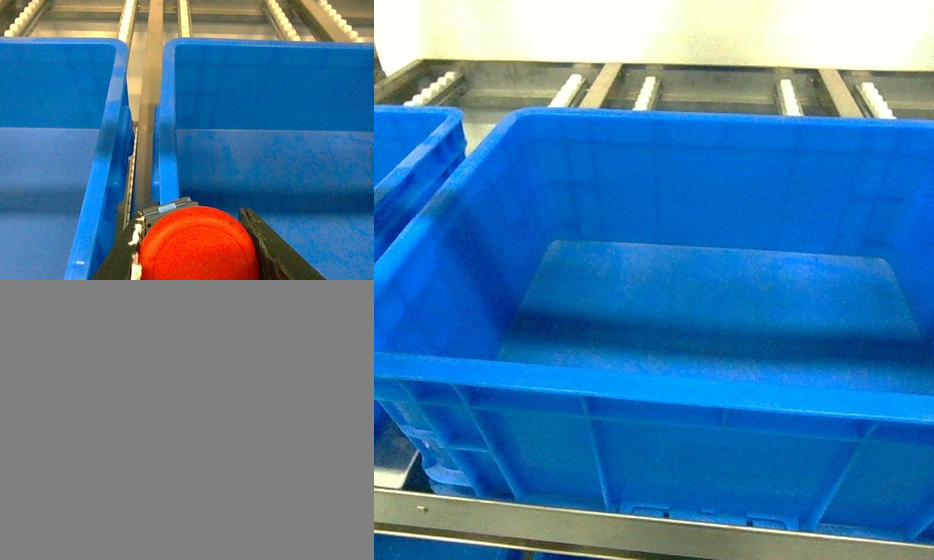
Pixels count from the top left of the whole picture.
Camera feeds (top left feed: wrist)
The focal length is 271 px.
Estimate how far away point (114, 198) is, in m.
0.232
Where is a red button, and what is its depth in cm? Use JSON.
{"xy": [198, 262], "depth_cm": 7.7}
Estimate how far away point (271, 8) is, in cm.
83.1
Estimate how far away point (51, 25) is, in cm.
84.6
